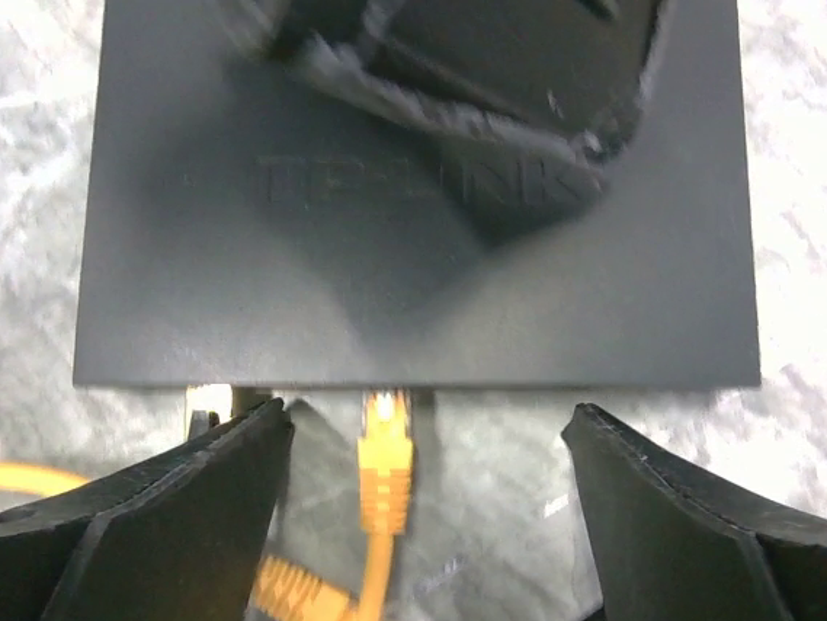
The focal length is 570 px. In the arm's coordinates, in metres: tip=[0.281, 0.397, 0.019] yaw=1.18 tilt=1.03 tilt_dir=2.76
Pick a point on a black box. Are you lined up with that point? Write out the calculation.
Black box: pixel (175, 247)
Where the gripper would land, going straight down: (427, 417)
Error right in the picture: about -0.058 m
Error up in the picture: about 0.039 m
Picture right, in the arm's axes = (cos(yaw), sin(yaw)) = (cos(1.18), sin(1.18)) = (0.381, 0.925)
Picture up, in the arm's axes = (-sin(yaw), cos(yaw)) = (-0.925, 0.381)
Move = error right * picture right + error up * picture up = -0.058 * (0.381, 0.925) + 0.039 * (-0.925, 0.381) = (-0.058, -0.039) m
Goal = tip + move = (0.281, 0.397) + (-0.058, -0.039) = (0.223, 0.358) m
Length of the move = sqrt((-0.058)^2 + (-0.039)^2) = 0.070 m
Lined up (within 0.02 m)? 0.070 >= 0.02, so no
